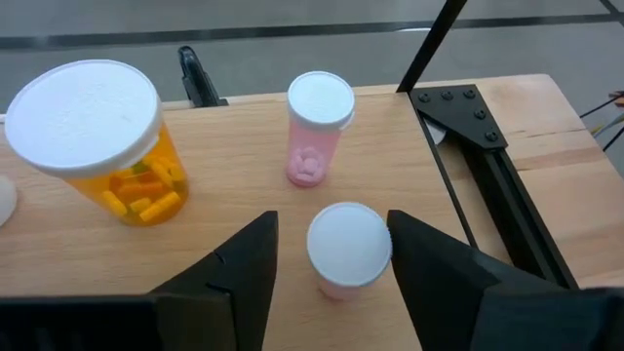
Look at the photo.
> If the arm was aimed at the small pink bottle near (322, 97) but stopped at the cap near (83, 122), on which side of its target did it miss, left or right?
left
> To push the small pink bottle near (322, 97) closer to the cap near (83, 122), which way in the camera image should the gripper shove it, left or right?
left
